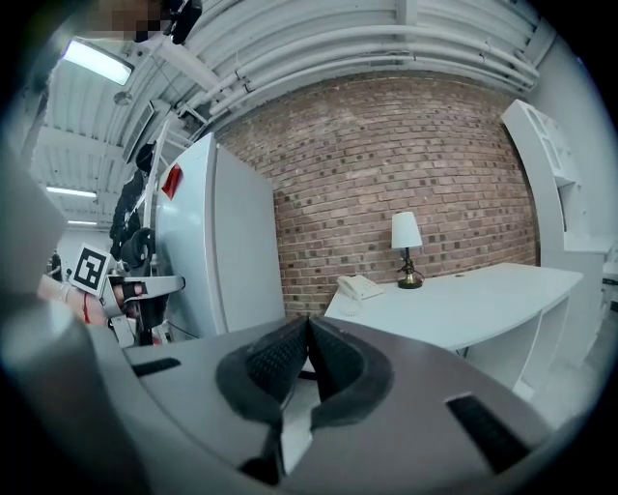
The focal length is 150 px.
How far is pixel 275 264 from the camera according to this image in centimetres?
89.4

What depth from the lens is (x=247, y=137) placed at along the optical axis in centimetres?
111.8

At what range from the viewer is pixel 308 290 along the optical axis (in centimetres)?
94.0

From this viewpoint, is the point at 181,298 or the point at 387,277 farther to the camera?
the point at 387,277

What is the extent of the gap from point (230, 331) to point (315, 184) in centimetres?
92.8

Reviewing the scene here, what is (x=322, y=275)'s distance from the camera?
0.912 metres

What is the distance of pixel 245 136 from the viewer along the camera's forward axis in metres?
1.127

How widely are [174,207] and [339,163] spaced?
0.948m

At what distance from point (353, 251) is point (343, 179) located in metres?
0.463

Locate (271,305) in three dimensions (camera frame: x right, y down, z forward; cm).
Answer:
(-21.1, 34.7, 79.0)

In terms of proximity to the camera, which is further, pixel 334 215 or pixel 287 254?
pixel 287 254

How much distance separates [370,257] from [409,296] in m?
0.329

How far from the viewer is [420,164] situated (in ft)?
2.341

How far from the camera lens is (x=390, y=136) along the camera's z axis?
2.502 feet

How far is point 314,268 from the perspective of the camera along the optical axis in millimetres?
929

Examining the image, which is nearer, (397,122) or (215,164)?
(215,164)

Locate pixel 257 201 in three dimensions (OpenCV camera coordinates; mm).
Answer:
(-284, -239, 766)
